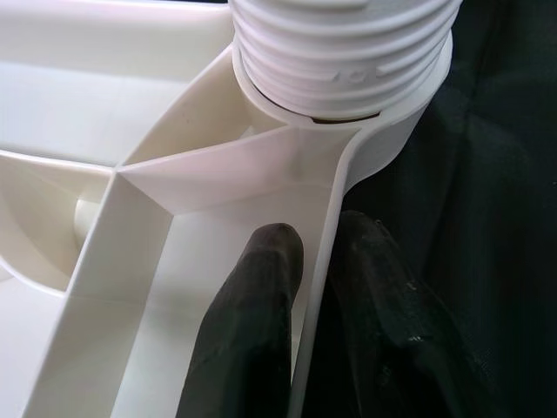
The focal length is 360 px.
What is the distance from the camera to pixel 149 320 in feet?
0.39

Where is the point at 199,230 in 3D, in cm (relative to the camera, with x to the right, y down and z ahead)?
(-2.9, 0.8, 12.4)

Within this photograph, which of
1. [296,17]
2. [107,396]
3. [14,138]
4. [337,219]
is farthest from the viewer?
[14,138]

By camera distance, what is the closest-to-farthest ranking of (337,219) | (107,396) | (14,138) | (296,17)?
(296,17) < (337,219) < (107,396) < (14,138)

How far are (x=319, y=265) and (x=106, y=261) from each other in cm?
6.6

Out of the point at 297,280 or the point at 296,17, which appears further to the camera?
the point at 297,280

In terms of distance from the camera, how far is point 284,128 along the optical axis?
0.277ft

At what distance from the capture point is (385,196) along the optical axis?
0.10 m

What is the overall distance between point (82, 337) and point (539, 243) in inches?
5.03

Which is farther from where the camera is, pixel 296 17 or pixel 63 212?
pixel 63 212

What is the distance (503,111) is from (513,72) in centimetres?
1.5

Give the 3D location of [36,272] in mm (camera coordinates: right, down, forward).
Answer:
(-76, 20, 108)

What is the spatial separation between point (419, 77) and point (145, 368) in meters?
0.11

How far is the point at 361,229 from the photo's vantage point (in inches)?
3.46

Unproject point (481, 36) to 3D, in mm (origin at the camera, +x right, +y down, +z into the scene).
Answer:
(66, -57, 116)

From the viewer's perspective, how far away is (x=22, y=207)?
118 mm

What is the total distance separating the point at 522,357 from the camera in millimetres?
85

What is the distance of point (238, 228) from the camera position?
0.12m

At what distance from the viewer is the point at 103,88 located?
0.15m

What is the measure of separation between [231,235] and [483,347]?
0.08 m

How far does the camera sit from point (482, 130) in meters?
0.10

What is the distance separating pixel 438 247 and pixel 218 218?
7.1 centimetres

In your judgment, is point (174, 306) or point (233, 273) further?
point (174, 306)
